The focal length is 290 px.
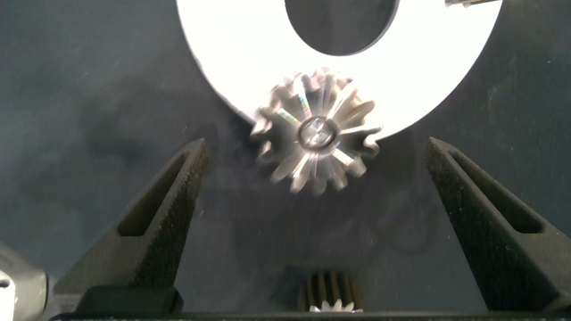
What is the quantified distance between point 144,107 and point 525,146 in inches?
8.07

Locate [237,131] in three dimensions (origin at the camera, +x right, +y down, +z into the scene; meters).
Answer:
(-0.027, -0.015, 0.153)

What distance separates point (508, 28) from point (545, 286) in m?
0.123

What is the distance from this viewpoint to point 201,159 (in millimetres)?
115

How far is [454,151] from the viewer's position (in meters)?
0.109

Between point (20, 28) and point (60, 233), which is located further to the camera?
point (60, 233)

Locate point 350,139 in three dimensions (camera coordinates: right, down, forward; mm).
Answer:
(23, -8, 109)

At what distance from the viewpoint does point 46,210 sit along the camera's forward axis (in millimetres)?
172

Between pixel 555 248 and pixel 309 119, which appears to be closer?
pixel 555 248

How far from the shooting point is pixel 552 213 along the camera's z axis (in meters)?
0.175

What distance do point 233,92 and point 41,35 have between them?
9.3cm

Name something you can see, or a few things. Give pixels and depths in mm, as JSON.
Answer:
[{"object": "disc", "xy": [231, 61], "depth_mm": 136}, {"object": "smaller gear", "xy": [330, 292], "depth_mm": 179}]

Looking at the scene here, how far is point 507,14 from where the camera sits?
0.433 ft

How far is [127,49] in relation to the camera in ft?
0.449

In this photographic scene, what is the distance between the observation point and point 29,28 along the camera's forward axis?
134 mm

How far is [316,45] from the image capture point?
0.136 m

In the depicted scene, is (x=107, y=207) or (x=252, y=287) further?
(x=252, y=287)

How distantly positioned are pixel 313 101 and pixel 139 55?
0.294 ft
